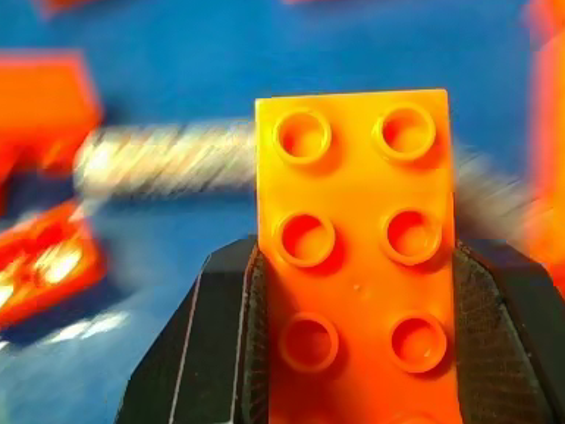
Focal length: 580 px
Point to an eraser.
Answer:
not visible
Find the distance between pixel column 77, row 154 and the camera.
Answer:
5.2 inches
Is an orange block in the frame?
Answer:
yes
